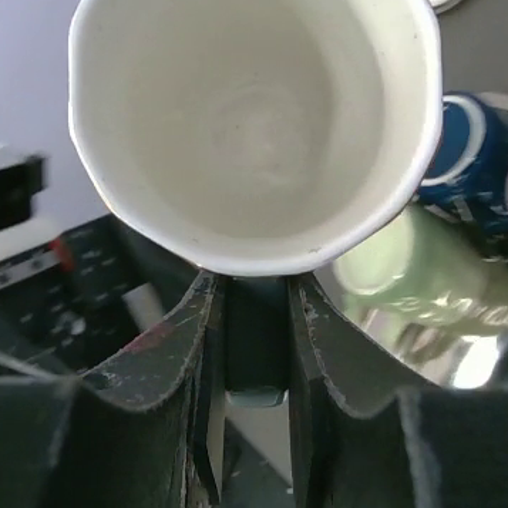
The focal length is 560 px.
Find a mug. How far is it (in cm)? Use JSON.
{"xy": [255, 106], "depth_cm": 15.3}
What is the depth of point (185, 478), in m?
0.055
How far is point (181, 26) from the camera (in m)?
0.134
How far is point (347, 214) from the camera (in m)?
0.128
